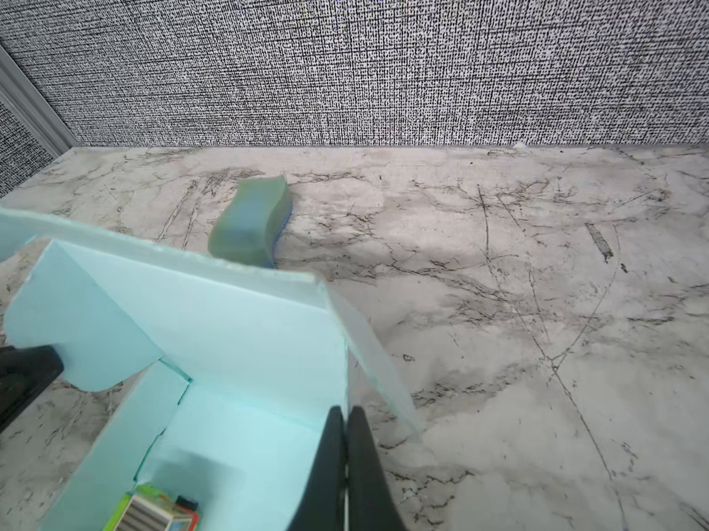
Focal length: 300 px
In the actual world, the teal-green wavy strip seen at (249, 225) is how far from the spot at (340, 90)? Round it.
About 24 cm
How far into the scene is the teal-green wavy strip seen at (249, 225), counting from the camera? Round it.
About 30 cm
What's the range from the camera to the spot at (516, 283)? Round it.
About 26 cm
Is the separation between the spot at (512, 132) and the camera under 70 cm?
Yes
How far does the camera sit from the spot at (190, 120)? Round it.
About 50 cm
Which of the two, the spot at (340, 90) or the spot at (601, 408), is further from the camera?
The spot at (340, 90)
